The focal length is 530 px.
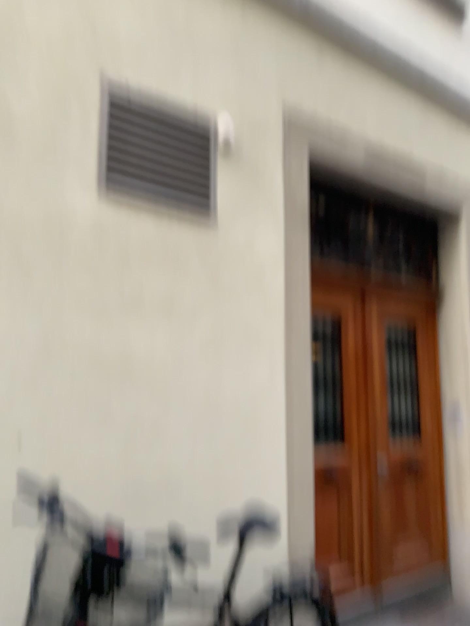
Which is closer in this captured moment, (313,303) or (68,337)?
(68,337)

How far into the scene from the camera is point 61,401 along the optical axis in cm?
203

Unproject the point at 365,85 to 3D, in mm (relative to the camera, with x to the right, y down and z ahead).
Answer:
(826, -1449, 3400)

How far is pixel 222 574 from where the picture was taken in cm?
236

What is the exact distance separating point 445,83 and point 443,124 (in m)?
0.29

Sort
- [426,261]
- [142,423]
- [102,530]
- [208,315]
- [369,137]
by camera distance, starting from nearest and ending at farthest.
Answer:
[102,530], [142,423], [208,315], [369,137], [426,261]

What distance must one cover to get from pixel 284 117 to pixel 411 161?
1182mm

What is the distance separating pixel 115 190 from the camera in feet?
7.42

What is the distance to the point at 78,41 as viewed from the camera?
221 cm

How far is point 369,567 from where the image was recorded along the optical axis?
341 cm

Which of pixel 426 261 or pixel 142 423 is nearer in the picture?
pixel 142 423

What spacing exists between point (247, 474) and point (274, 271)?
103cm

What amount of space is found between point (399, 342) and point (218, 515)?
2.08 m

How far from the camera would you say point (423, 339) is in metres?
4.02

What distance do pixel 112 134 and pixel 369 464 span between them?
8.44 ft

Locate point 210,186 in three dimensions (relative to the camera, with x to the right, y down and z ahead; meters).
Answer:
(-0.12, -0.61, 2.57)

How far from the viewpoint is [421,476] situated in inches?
152

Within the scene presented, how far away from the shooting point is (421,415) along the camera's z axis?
3.93 metres

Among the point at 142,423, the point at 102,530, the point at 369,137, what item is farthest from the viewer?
the point at 369,137

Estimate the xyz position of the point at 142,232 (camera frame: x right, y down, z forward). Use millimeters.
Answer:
(-410, -345, 2312)

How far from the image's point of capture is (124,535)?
2.10 meters

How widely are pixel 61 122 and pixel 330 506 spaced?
8.68ft

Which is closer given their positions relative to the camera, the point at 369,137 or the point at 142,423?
the point at 142,423
